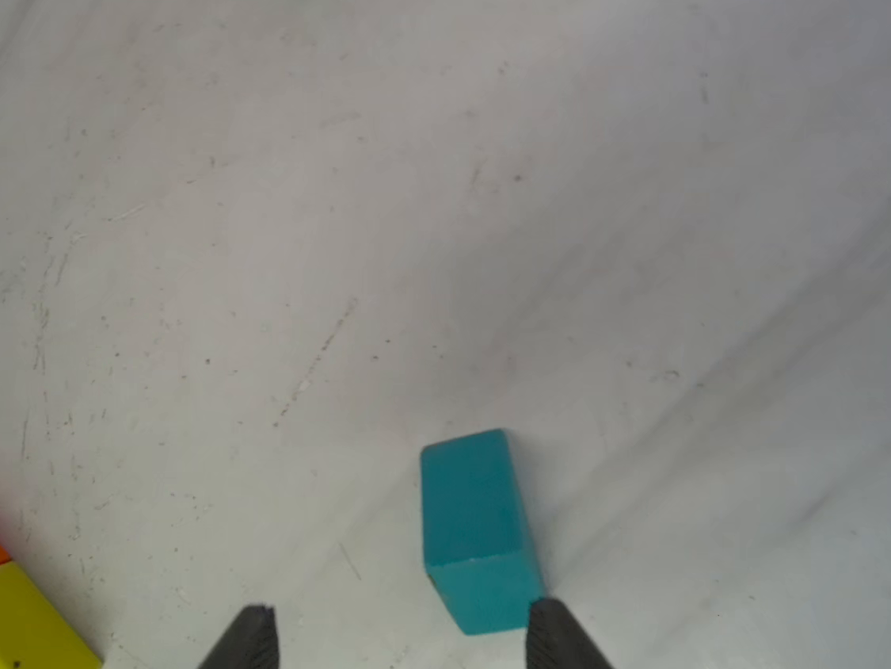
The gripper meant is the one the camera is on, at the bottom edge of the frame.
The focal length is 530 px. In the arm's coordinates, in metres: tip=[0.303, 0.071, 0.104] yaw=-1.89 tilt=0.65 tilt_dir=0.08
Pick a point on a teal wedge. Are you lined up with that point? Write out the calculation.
Teal wedge: at (474, 522)
Going straight down, the gripper lands at: (458, 545)
Error right in the image ~ 0.004 m
Error up in the image ~ 0.006 m
Image right, in the arm's axes = (cos(yaw), sin(yaw)) = (cos(-1.89), sin(-1.89)) = (-0.314, -0.949)
Image up, in the arm's axes = (-sin(yaw), cos(yaw)) = (0.949, -0.314)
Move = error right * image right + error up * image up = 0.004 * (-0.314, -0.949) + 0.006 * (0.949, -0.314) = (0.004, -0.006) m
Goal = tip + move = (0.303, 0.071) + (0.004, -0.006) = (0.307, 0.065) m
Length of the move = sqrt(0.004**2 + (-0.006)**2) = 0.007 m
Lined up (within 0.02 m)? 0.007 < 0.02, so yes
